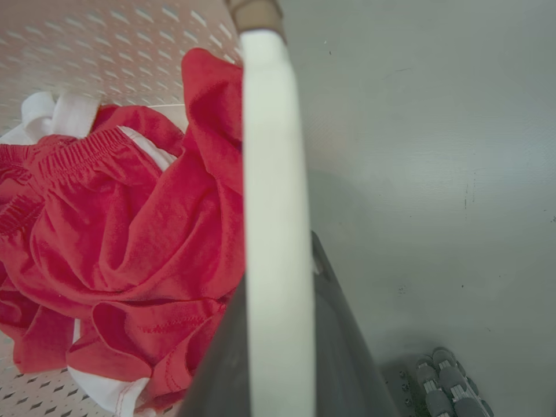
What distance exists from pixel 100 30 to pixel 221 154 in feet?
0.24

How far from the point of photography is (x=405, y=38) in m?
0.17

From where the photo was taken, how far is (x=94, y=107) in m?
0.19

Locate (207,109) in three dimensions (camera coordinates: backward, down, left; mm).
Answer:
(-134, -44, 31)

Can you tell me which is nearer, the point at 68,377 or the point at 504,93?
the point at 504,93

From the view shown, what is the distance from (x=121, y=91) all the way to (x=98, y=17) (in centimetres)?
6.1

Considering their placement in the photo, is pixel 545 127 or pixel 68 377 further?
pixel 68 377

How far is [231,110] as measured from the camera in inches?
5.36

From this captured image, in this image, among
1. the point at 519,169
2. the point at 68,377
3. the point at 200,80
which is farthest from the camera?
the point at 68,377

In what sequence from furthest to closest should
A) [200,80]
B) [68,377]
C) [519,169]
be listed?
[68,377]
[519,169]
[200,80]

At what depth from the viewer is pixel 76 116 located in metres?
0.19

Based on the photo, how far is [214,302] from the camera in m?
0.17

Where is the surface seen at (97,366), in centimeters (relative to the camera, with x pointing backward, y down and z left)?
(-17.8, 9.9, 11.3)

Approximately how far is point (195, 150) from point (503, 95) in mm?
178

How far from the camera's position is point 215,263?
16.3 cm

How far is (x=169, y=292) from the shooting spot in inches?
6.24

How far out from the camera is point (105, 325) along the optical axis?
0.17 meters

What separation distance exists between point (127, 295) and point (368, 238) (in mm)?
144

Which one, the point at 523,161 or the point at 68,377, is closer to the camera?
the point at 523,161

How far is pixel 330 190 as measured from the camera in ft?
0.62

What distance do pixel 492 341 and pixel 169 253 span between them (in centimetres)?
19.8

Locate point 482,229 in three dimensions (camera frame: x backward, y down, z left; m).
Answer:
(-0.159, 0.012, -0.121)
